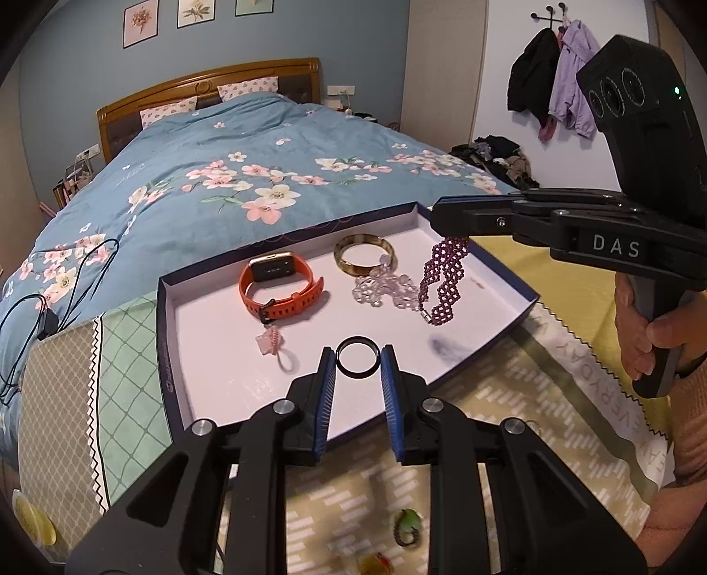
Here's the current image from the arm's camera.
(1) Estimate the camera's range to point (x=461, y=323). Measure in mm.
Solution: It's 224 mm away.
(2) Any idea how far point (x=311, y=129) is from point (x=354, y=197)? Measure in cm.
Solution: 76.6 cm or so.
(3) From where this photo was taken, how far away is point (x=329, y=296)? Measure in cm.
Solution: 23.9 cm, roughly.
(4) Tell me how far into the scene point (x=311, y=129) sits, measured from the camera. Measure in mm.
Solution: 1065 mm, roughly.
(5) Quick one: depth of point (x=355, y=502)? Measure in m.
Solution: Approximately 0.121 m.
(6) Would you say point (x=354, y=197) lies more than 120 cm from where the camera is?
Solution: no
